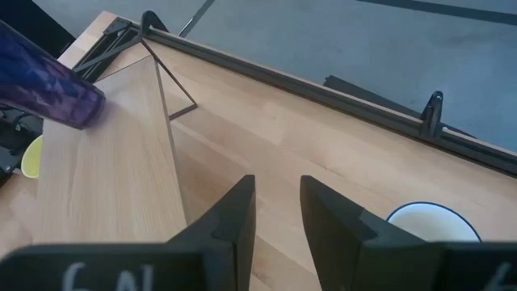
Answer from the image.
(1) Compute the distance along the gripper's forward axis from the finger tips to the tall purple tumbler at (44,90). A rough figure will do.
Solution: 0.21 m
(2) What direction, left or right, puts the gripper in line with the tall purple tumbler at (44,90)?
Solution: left
